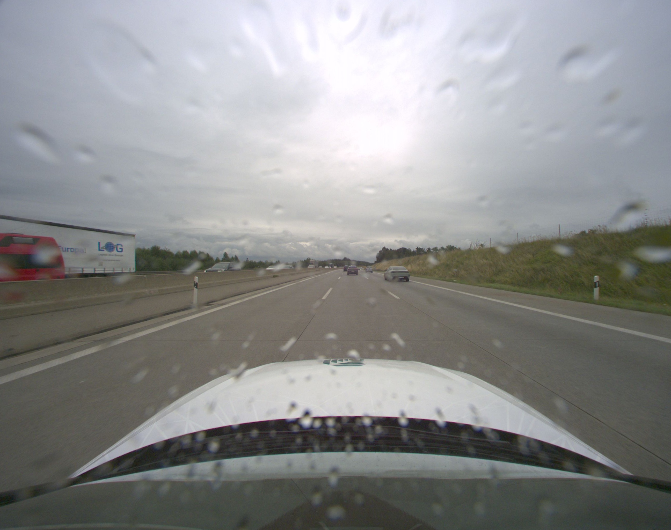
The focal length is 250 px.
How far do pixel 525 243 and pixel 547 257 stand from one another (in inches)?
237

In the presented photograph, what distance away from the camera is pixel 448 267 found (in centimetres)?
3550

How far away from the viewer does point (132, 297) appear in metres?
9.59

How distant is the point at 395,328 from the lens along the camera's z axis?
19.9 feet

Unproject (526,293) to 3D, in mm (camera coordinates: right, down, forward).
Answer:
(9348, 1504, 12593)

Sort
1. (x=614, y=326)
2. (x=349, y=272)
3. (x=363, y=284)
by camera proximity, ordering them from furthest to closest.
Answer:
1. (x=349, y=272)
2. (x=363, y=284)
3. (x=614, y=326)

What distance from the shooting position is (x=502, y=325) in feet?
20.1

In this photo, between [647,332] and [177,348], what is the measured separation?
9717mm

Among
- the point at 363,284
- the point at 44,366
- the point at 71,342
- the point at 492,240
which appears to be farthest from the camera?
the point at 492,240

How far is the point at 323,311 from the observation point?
8.42m

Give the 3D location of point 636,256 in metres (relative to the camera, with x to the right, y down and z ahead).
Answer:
(15.45, -0.37, 13.09)

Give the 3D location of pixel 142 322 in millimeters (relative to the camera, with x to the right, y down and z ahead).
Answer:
(-5725, 1678, 7279)

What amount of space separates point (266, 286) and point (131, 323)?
40.0 ft

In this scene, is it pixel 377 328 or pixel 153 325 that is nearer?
pixel 377 328

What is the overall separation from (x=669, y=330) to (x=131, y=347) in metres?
11.4

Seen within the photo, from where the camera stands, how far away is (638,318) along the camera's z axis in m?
6.78

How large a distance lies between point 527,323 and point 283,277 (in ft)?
82.8

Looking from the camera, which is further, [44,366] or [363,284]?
[363,284]

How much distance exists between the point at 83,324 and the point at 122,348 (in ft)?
9.26

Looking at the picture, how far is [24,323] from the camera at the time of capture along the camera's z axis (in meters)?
5.97

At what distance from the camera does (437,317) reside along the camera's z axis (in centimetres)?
717

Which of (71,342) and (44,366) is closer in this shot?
(44,366)

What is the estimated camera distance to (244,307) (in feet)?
30.7
